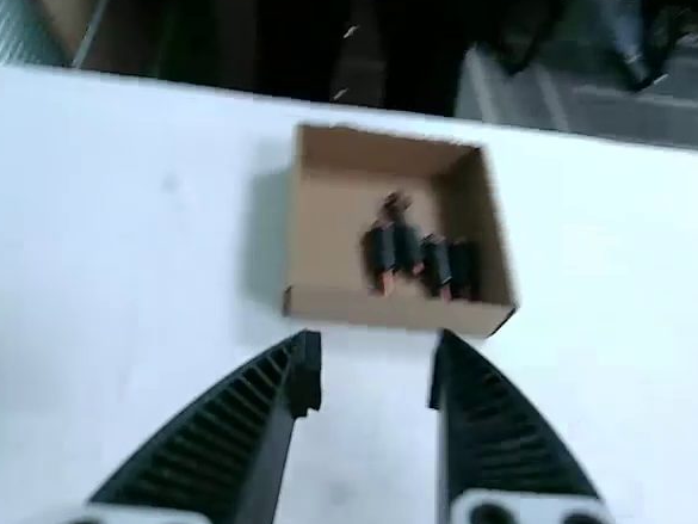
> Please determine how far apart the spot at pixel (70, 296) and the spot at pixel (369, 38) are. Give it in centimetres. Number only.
101.1
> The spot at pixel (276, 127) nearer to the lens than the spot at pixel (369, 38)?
yep
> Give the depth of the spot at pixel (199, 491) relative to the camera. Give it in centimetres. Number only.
8.4
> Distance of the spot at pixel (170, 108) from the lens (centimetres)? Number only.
46.7
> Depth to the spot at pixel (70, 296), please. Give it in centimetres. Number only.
35.7
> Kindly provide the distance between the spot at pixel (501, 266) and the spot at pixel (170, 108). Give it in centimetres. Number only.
30.8
